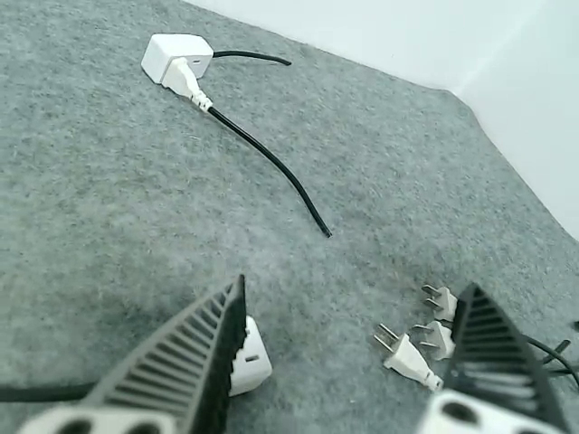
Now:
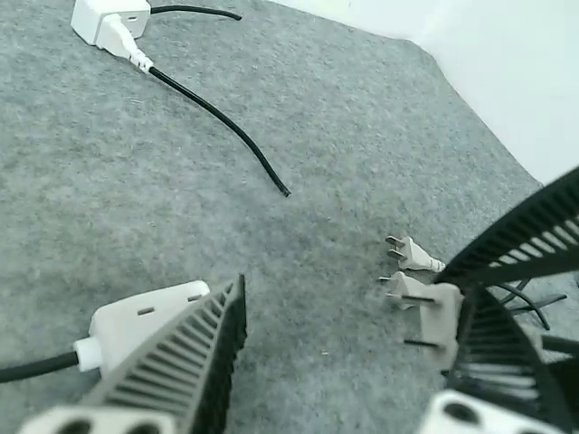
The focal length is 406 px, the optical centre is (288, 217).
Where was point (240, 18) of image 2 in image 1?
[289, 64]
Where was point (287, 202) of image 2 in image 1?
[328, 242]
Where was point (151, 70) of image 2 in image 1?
[210, 109]
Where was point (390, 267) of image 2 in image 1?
[426, 316]
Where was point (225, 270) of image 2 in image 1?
[268, 308]
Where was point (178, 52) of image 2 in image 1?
[233, 94]
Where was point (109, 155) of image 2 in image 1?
[167, 187]
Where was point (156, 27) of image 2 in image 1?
[215, 69]
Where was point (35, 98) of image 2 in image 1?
[107, 130]
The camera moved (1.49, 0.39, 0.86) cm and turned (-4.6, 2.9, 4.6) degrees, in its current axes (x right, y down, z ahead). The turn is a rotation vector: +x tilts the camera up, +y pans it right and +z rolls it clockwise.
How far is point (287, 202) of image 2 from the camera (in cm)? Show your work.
Match in image 1: (328, 242)
Lens distortion: small
With the camera's turn undone = (328, 242) rotated by (4.6, -2.9, -4.6) degrees = (308, 207)
Parallax in x = 308 - 287 = 21 px
Pixels from centre = 308 - 288 = 20 px
Depth = (focal length · move right - pixels from centre · move ahead) / parallax = (406 · 1.49 - 20 · 0.86) / 21 = (604.94 - 17.2) / 21 = 587.74 / 21 = 28.0 cm
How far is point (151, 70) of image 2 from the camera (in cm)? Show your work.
Match in image 1: (210, 109)
Lens distortion: small
With the camera's turn undone = (210, 109) rotated by (4.6, -2.9, -4.6) degrees = (176, 80)
Parallax in x = 176 - 151 = 25 px
Pixels from centre = 176 - 288 = -112 px
Depth = (focal length · move right - pixels from centre · move ahead) / parallax = (406 · 1.49 - (-112) · 0.86) / 25 = (604.94 - (-96.32)) / 25 = 701.26 / 25 = 28.1 cm
